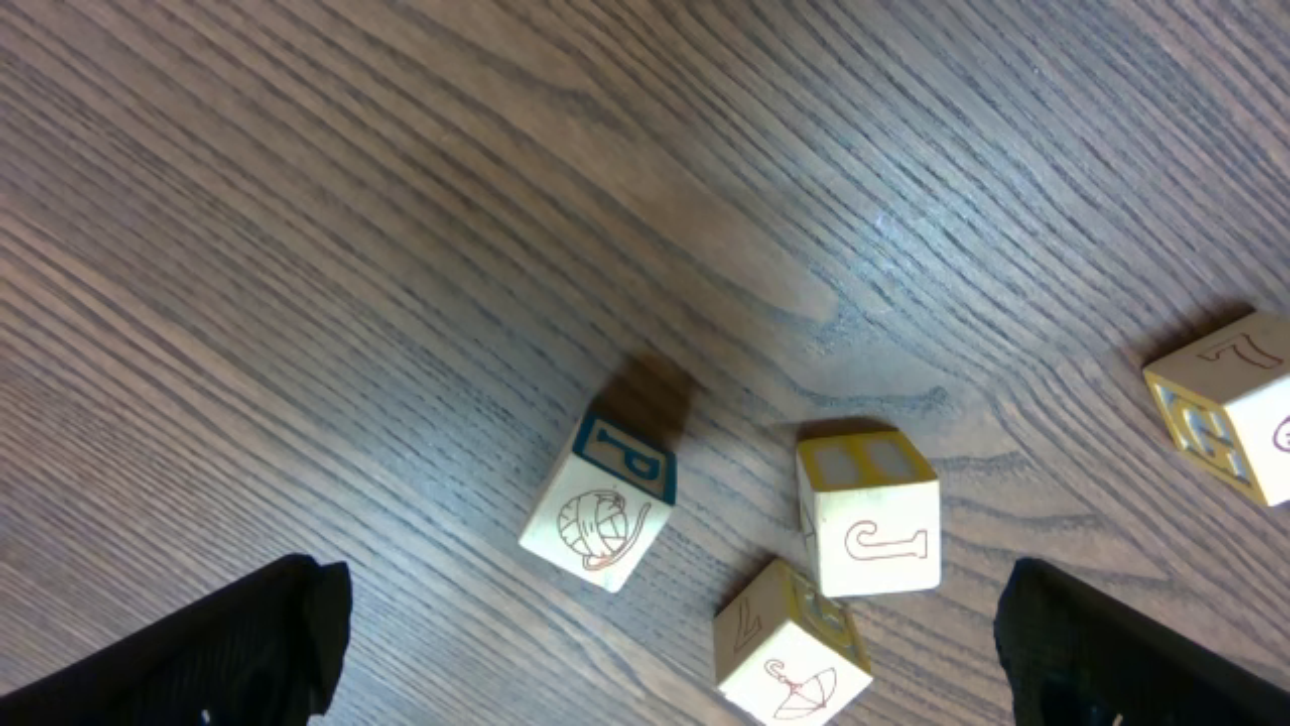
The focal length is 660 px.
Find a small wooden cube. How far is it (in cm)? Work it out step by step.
Position in the image: (867, 476)
Edges: (864, 434), (877, 594)
Size in pixels = sqrt((877 - 864)^2 + (594 - 434)^2) = 161 px
Real size ≈ 4.2 cm
Distance = focal length * real size / size in pixels = 660 * 4.2 / 161 = 17.2 cm
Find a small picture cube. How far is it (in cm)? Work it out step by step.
Position in the image: (607, 501)
Edges: (570, 572), (638, 437)
Size in pixels = sqrt((638 - 570)^2 + (572 - 437)^2) = 151 px
Real size ≈ 4.0 cm
Distance = focal length * real size / size in pixels = 660 * 4.0 / 151 = 17.5 cm
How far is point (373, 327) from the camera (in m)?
0.184
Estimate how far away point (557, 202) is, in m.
0.170
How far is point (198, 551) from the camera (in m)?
0.210
